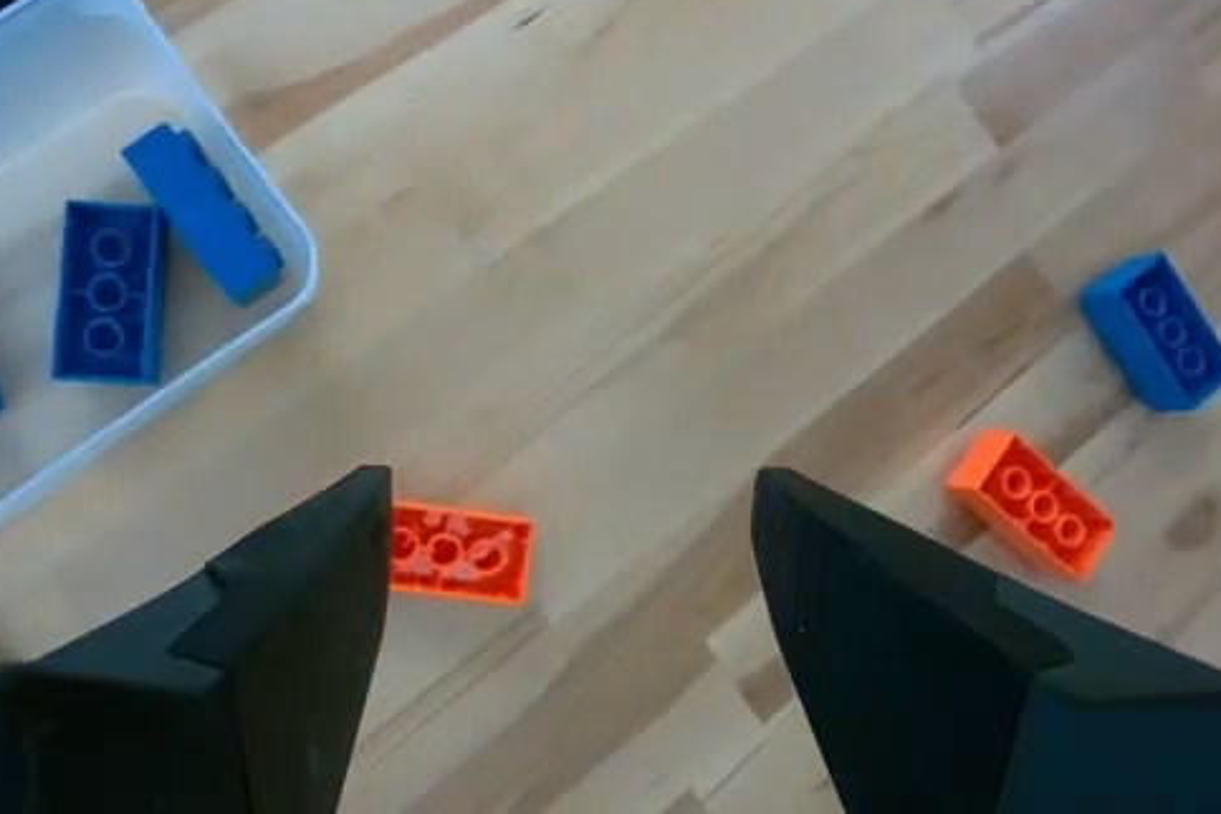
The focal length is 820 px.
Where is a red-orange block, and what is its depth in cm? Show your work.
Location: (1004, 484)
Edges: (968, 451), (1098, 559)
Apparent size = √((1098 - 968)² + (559 - 451)²) = 169 px
Real size ≈ 6.9 cm
Depth = focal length × real size / apparent size = 820 × 6.9 / 169 = 33.5 cm
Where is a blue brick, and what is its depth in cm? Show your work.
Location: (112, 261)
Edges: (105, 383), (118, 206)
Apparent size = √((118 - 105)² + (383 - 206)²) = 177 px
Real size ≈ 6.3 cm
Depth = focal length × real size / apparent size = 820 × 6.3 / 177 = 29.2 cm
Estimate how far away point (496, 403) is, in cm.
32.9
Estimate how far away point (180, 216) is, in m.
0.281
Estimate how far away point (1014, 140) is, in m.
0.379
